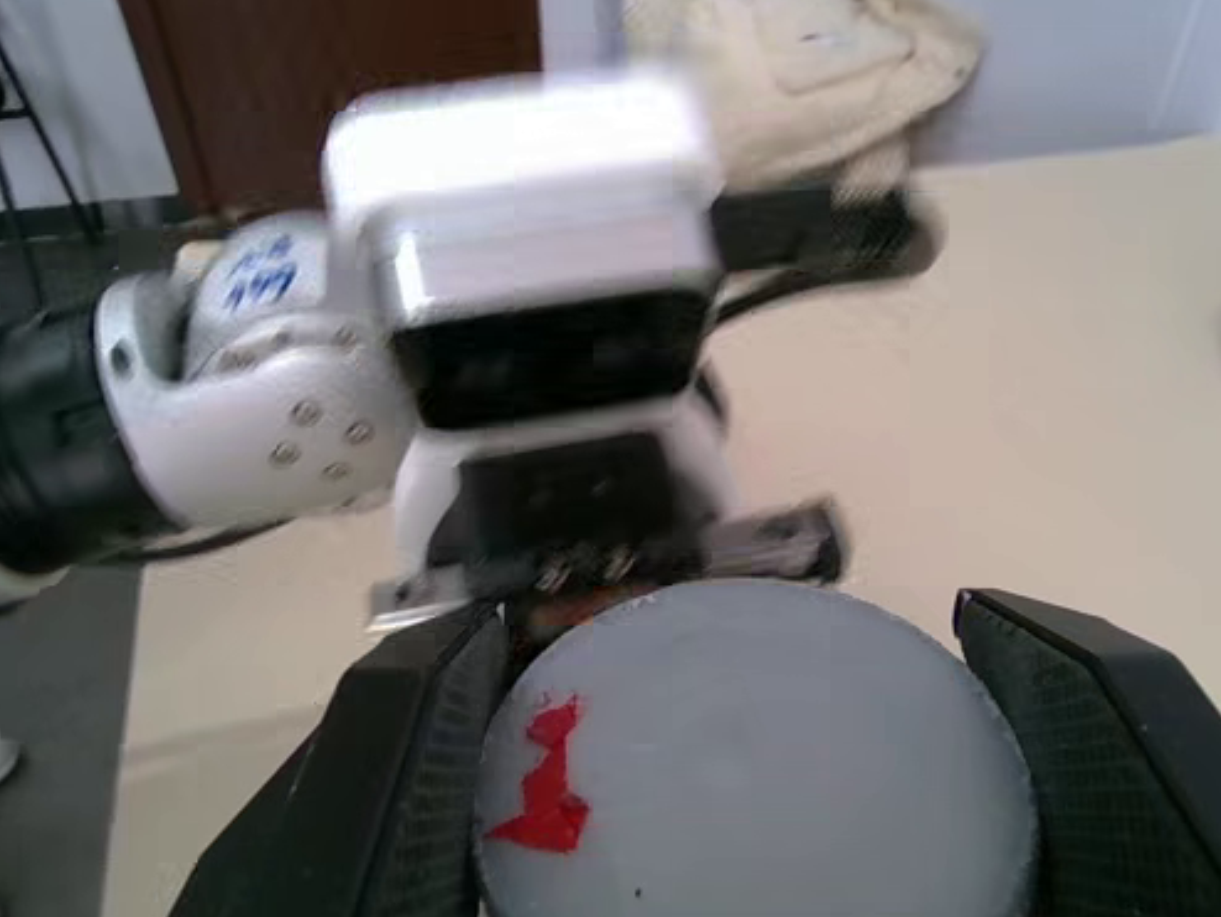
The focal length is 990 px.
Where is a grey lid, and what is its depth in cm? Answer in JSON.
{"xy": [767, 903], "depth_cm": 7.4}
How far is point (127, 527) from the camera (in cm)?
22.1
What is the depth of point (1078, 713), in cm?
7.6
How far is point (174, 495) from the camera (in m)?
0.212
